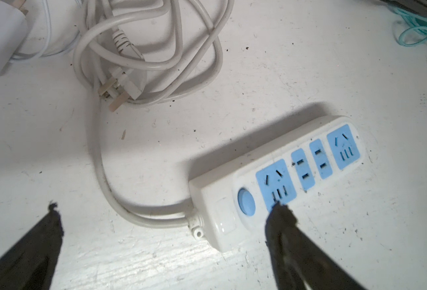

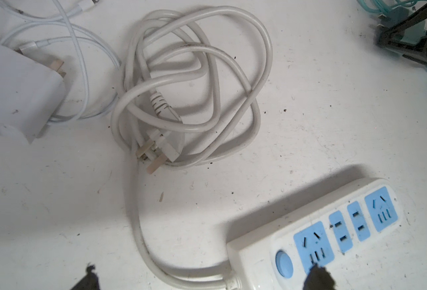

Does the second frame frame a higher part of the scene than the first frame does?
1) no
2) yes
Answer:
2
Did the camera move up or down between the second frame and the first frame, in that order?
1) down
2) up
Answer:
1
